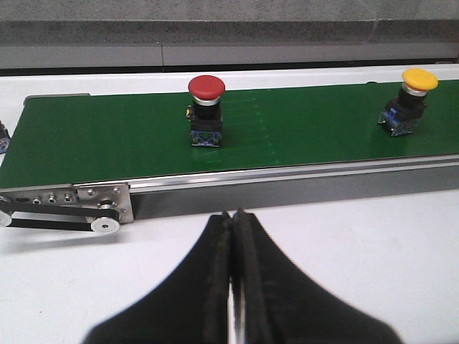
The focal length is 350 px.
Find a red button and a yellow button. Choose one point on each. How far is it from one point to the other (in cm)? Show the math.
Red button: pixel (206, 87), depth ~ 35.5 cm
Yellow button: pixel (419, 79), depth ~ 38.8 cm
Difference in the image plane ~ 23.2 cm
Depth difference = 38.8 - 35.5 = 3.3 cm
Distance = sqrt(difference in the image plane**2 + depth difference**2) = sqrt(23.2**2 + 3.3**2) = 23.4 cm
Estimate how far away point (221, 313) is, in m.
0.071
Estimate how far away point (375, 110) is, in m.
0.466
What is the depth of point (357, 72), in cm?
66.8
